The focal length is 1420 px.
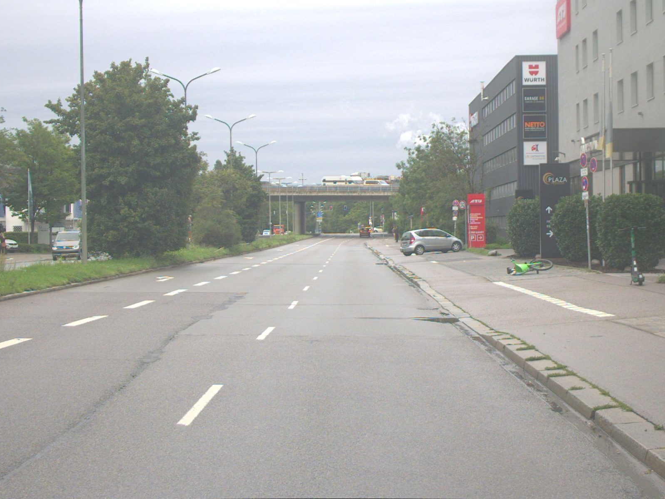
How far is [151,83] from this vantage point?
187 feet

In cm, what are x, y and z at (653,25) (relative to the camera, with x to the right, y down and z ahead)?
(1350, -934, 5992)

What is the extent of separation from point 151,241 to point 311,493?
160 ft

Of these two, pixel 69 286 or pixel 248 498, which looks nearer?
pixel 248 498

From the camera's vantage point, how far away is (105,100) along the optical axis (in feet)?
187

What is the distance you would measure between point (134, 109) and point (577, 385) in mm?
44877

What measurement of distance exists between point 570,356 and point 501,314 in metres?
9.94

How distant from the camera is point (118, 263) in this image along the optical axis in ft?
159

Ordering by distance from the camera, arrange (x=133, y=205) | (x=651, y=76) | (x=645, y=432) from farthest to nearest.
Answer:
(x=651, y=76) → (x=133, y=205) → (x=645, y=432)

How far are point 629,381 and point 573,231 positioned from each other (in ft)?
121

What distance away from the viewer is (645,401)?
11.6 metres

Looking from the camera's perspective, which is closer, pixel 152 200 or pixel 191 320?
pixel 191 320

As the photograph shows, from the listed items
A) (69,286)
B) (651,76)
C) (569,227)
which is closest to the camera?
(69,286)

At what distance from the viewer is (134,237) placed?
55995mm

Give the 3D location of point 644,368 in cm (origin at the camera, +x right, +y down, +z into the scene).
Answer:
(313, 118, 1428)

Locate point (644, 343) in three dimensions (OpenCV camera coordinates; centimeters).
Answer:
(376, 113, 1716)

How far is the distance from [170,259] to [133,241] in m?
1.67

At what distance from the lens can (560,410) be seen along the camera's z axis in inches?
479

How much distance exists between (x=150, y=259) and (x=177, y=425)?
4399 centimetres

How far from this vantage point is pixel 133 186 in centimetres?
5654

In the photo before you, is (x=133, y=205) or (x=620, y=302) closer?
(x=620, y=302)

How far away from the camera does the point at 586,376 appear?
13789mm

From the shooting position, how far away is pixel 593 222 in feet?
160
